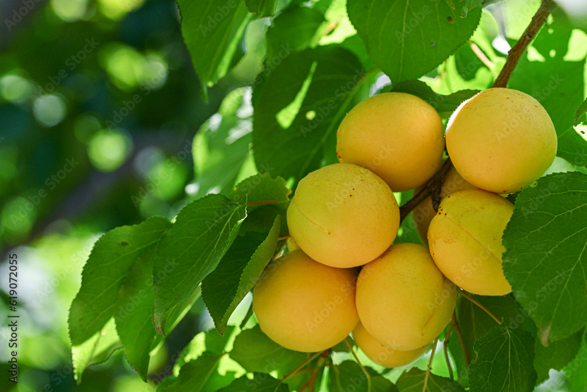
distance the green leaf at [192, 251] and the brown branch at [427, 191]
Measure in metres. Tell me briefly. Looks like 0.105 m.
Let's figure out how wide the yellow apricot at [343, 215] is. Measure in metres. Answer in a sentence. My estimate is 0.044 m.
Estimate the distance between the camera and the yellow apricot at [343, 215]. Measure in metres. Tell me briefly. Around 0.292 m.
Whats the length of the apricot cluster
Measure in metres. Answer in a sentence. That's around 0.140 m.
